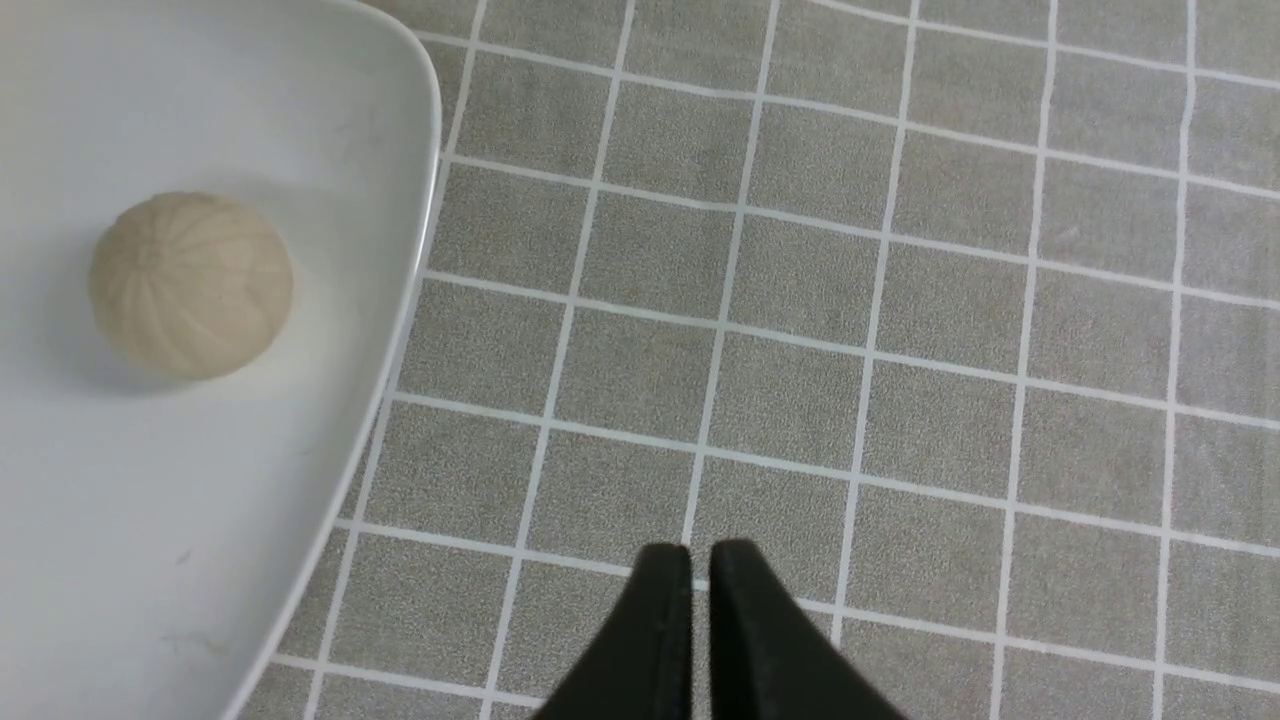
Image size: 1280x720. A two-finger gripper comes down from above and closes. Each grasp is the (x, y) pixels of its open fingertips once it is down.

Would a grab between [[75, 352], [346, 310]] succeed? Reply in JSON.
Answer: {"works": true}

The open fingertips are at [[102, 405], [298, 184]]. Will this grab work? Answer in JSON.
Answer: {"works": true}

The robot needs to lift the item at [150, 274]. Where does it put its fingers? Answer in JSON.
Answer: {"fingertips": [[119, 398], [298, 202]]}

